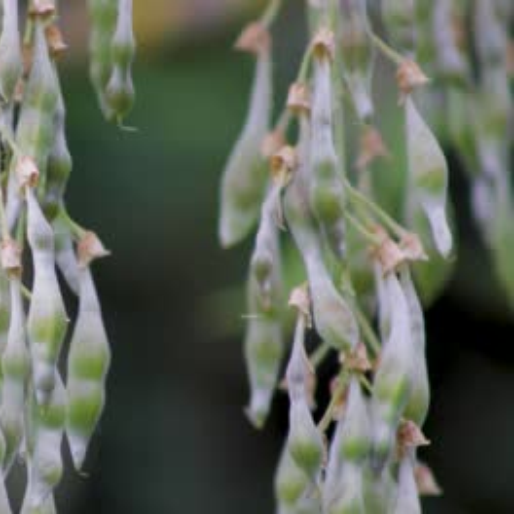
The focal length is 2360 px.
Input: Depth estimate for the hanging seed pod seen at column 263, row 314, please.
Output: 45.4cm
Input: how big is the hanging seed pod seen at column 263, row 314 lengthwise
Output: 4.6cm
